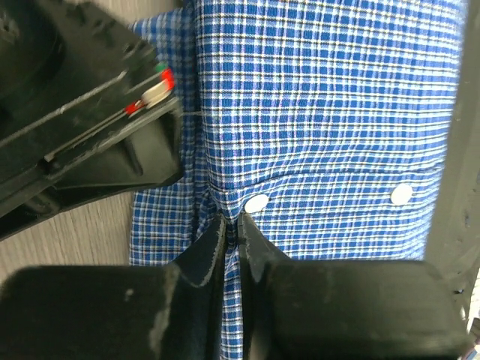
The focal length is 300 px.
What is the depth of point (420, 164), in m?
0.175
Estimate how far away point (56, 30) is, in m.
0.083
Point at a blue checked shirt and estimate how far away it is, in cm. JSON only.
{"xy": [330, 112], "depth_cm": 15.3}
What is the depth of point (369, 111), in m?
0.159
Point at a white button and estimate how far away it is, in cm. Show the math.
Pixel: (256, 202)
Endpoints: (244, 208), (269, 199)
Size in pixels = √((269 - 244)² + (208 - 199)²) = 27 px
Actual size ≈ 1.5 cm
Distance = focal length × actual size / size in pixels = 300 × 1.5 / 27 = 16.7 cm
